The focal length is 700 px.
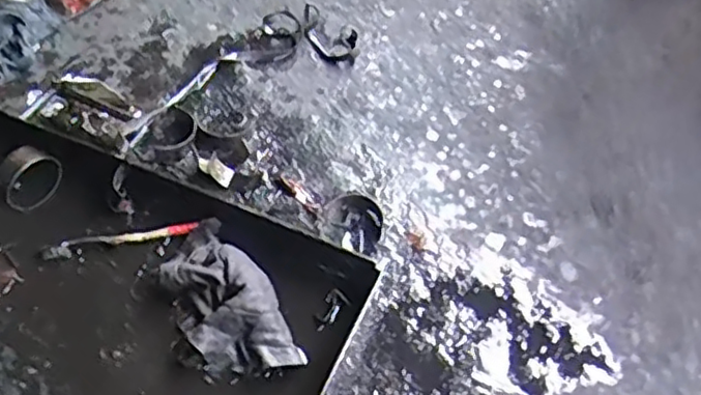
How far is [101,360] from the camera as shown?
25.06 inches

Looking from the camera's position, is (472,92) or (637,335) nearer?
(637,335)

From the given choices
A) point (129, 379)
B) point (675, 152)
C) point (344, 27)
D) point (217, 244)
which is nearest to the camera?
point (129, 379)

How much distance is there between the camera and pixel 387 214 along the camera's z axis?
79.1 cm

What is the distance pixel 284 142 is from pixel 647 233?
0.436 meters

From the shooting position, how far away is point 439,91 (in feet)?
3.069

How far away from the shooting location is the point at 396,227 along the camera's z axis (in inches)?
30.79

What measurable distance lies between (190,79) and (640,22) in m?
0.660

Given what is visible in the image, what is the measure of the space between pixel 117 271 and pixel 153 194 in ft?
0.296

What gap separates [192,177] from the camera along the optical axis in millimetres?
792

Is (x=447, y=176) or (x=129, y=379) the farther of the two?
(x=447, y=176)

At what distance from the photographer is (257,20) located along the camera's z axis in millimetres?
980

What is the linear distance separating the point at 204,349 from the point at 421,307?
0.226 m

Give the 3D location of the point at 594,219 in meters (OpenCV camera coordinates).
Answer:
(0.286, 0.026, 0.839)

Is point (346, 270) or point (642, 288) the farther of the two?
point (642, 288)

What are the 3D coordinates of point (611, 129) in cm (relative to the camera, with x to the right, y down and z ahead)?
(33.2, -8.7, 91.7)

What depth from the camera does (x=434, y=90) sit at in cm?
93.7

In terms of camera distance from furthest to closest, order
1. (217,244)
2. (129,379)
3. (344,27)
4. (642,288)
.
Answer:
(344,27), (642,288), (217,244), (129,379)

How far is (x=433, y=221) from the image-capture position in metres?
0.799

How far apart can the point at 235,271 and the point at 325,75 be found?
35.8 centimetres

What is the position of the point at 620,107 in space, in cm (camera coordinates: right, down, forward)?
(35.3, -11.8, 94.4)

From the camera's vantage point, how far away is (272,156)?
0.827 m

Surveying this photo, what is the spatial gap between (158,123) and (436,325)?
411 millimetres
